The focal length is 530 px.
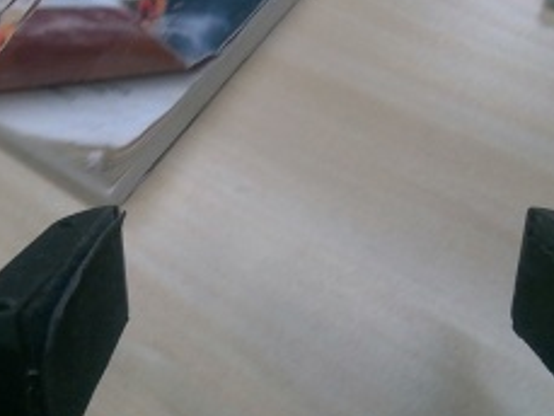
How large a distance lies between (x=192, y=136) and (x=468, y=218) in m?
0.082

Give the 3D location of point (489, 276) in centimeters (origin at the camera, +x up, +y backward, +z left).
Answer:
(-1.7, -13.3, -5.3)

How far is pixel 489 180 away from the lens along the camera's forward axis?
5.72 inches

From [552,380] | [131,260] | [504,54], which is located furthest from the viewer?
[504,54]

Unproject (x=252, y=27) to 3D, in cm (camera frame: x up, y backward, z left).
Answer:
(5.9, -17.0, 0.8)

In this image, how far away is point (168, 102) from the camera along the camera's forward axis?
0.155 m

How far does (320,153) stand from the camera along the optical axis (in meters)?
0.153

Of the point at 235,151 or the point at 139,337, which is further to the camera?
the point at 235,151

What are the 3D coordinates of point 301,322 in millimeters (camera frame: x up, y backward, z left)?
(-28, -130, -6)

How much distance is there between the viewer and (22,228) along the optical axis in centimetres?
14.8

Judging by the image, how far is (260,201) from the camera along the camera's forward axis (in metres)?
0.147

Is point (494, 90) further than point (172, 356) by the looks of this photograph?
Yes

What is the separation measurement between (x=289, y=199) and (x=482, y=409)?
0.229ft

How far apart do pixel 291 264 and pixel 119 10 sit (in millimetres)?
106

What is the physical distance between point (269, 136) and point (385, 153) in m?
0.034

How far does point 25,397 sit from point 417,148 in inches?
4.74

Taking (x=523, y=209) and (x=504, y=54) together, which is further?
(x=504, y=54)

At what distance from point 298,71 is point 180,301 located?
3.20 inches

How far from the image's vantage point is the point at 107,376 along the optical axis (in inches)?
5.04

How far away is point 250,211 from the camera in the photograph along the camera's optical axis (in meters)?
0.145

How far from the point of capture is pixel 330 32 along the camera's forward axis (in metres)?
0.175

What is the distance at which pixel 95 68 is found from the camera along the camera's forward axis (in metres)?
0.163

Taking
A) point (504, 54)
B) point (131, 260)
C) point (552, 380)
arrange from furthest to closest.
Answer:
point (504, 54)
point (131, 260)
point (552, 380)
